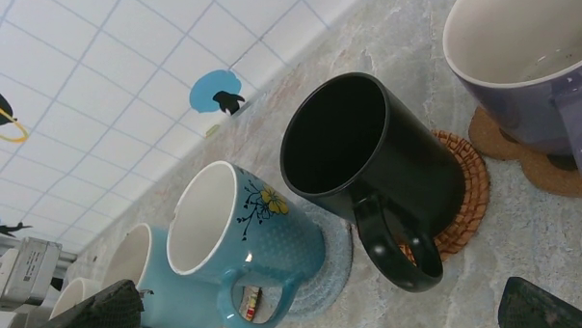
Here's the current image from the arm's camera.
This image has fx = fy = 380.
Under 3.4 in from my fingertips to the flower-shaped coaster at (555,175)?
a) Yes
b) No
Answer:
b
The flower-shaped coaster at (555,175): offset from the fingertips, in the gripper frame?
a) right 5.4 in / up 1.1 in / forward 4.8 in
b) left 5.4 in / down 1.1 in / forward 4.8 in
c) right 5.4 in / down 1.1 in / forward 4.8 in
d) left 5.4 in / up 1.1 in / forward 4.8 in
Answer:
c
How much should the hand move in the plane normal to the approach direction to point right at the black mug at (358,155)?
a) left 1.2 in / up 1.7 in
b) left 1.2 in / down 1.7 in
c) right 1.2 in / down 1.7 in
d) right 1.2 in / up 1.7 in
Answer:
c
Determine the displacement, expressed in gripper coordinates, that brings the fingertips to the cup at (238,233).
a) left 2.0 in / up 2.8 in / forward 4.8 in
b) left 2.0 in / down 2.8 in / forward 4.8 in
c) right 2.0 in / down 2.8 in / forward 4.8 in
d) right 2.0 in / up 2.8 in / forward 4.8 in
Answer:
b
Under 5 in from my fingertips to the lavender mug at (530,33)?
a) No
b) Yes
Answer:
a
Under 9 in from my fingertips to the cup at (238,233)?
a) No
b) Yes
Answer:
b
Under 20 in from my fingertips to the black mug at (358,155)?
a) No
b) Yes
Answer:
b
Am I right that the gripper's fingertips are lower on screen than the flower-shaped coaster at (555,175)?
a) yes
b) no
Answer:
a
